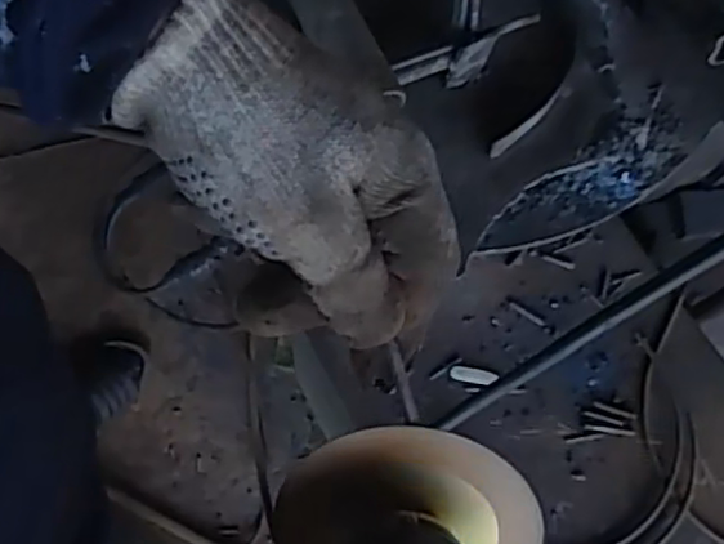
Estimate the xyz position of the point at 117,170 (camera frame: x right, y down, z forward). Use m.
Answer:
(-0.395, -0.165, 1.308)

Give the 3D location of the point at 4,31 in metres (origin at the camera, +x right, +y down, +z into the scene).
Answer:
(-0.114, -0.077, 0.254)

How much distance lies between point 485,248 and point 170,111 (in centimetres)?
27.7

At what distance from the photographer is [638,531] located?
732 millimetres

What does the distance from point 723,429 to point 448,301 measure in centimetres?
25.7

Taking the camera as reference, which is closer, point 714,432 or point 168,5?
point 168,5

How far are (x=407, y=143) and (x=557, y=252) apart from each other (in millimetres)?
573

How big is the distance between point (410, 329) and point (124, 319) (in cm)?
104.8

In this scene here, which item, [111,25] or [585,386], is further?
[585,386]

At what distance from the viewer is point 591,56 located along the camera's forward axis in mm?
515

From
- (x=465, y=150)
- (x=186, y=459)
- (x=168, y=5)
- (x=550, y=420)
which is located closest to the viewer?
(x=168, y=5)

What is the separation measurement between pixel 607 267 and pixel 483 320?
132 millimetres

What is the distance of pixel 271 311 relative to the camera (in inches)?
11.23

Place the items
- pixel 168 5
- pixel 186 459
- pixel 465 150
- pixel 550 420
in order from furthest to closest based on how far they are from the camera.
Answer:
pixel 186 459
pixel 550 420
pixel 465 150
pixel 168 5

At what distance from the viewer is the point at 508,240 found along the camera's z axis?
0.499 m

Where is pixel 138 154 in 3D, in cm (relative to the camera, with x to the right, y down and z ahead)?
(-36.0, -19.1, 130.3)

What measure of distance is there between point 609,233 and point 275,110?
633 millimetres

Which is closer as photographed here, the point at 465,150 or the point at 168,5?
the point at 168,5

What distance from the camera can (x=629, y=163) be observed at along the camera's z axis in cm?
50.9

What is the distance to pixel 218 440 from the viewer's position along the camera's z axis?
4.044ft

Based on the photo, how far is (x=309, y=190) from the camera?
0.254 m

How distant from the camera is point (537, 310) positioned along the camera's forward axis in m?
0.798

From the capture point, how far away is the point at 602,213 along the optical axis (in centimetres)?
51.3
